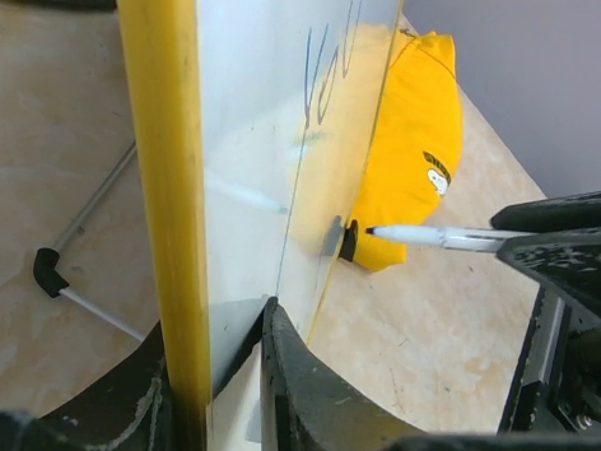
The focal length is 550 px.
Q1. In the direction the fingers point, how far is the marker @ <481, 241> ahead of the jaws, in cm?
A1. 7 centimeters

Q2. Where's the marker @ <481, 241> relative to the claw, left or right?
A2. right

Q3. Need depth of the whiteboard @ <298, 3> from the camera. (in cm)
A3. 10 centimeters

Q4. Sighting down the gripper, is the whiteboard @ <298, 3> within 4.4 centimeters of that line? (yes/no)
A4. no

